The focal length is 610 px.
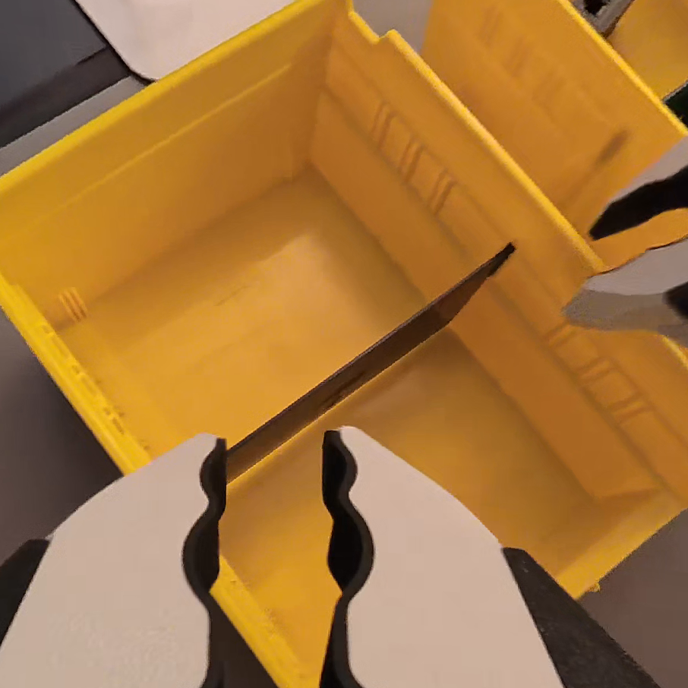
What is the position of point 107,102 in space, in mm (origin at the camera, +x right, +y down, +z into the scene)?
(-149, -142, 405)

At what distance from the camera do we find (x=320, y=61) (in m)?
0.349

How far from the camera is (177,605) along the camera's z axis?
0.075 m

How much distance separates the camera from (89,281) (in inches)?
13.29

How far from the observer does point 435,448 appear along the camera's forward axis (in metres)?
0.350

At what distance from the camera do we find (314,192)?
15.79 inches

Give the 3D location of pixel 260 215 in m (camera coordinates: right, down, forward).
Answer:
(-0.054, -0.072, 0.390)

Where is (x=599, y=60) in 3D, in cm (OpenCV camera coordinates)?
(11.3, -12.3, 33.2)

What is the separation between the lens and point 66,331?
1.122 ft

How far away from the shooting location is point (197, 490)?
0.330ft

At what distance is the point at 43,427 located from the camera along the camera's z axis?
0.319 metres

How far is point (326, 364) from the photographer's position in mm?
359
